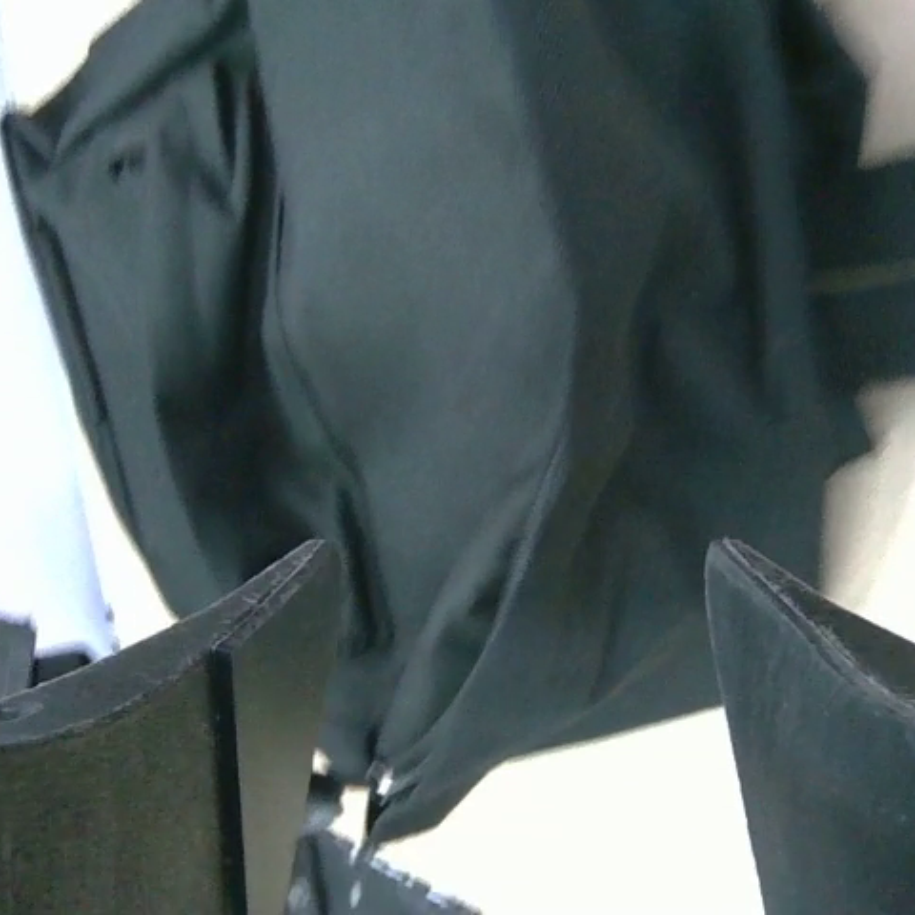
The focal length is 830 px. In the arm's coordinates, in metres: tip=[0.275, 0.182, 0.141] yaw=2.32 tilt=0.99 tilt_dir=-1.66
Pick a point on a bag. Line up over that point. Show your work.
Bag: at (490, 277)
Going straight down, the gripper lands at: (802, 467)
Offset right in the image ≈ -0.060 m
Offset up in the image ≈ 0.049 m
Image right, in the arm's axes = (cos(yaw), sin(yaw)) = (cos(2.32), sin(2.32)) = (-0.681, 0.732)
Image up, in the arm's axes = (-sin(yaw), cos(yaw)) = (-0.732, -0.681)
Move = offset right · image right + offset up · image up = -0.060 · (-0.681, 0.732) + 0.049 · (-0.732, -0.681) = (0.005, -0.077) m
Goal = tip + move = (0.275, 0.182) + (0.005, -0.077) = (0.280, 0.105) m
Length of the move = √(0.005² + (-0.077)²) = 0.077 m
Lined up to begin with (within 0.02 m)? 0.077 ≥ 0.02, so no
